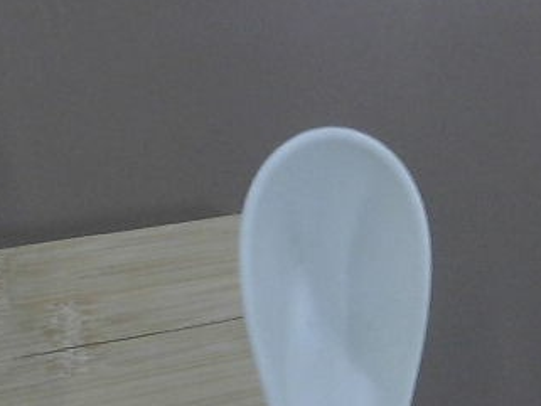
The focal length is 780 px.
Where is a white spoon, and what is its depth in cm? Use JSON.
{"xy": [337, 265], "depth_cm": 18.2}
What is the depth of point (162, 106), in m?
0.276
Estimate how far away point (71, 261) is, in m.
0.244
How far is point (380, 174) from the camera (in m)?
0.254
